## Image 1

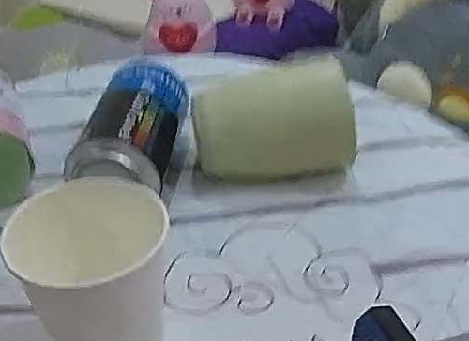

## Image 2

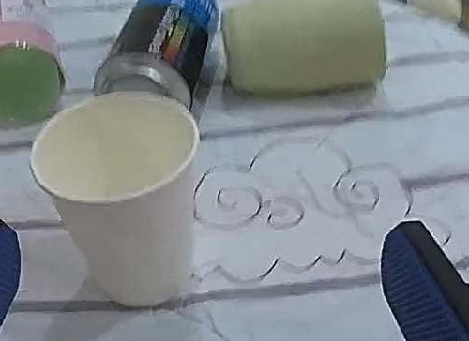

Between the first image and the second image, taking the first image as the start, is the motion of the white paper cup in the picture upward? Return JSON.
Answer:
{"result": "yes"}
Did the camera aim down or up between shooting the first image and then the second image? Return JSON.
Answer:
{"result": "down"}
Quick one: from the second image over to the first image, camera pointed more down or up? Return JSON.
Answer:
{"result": "up"}
